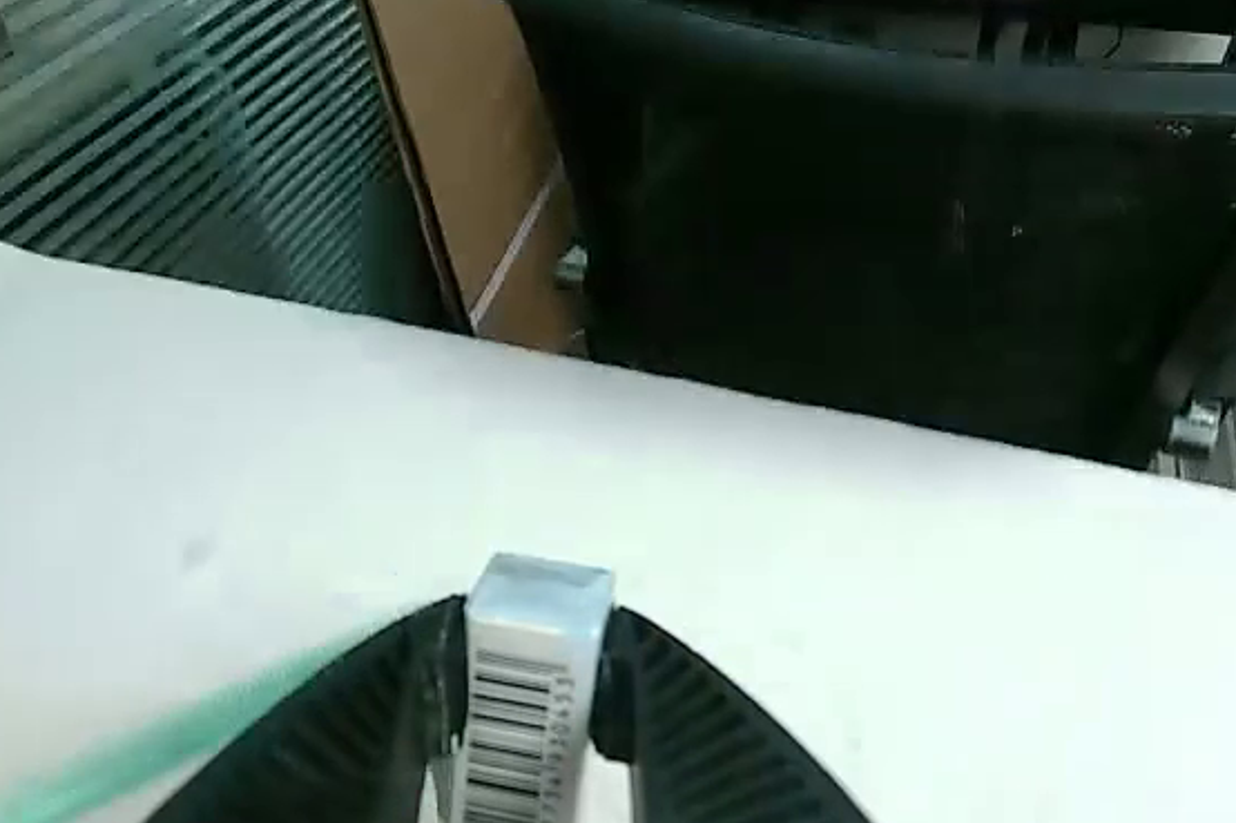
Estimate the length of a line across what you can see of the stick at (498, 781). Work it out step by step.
Physical span ≈ 1.7 cm
Edge pixels: (453, 775), (579, 793)
Apparent span = √((579 - 453)² + (793 - 775)²) = 127 px
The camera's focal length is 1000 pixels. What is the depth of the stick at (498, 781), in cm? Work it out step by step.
Distance from the camera = focal length · physical span / apparent span = 1000 · 1.7 / 127 = 13.4 cm
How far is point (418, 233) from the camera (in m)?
1.369
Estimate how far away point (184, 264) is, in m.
1.058
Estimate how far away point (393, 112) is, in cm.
120.3
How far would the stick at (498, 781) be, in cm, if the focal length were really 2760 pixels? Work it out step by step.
Distance from the camera = focal length · physical span / apparent span = 2760 · 1.7 / 127 = 36.9 cm
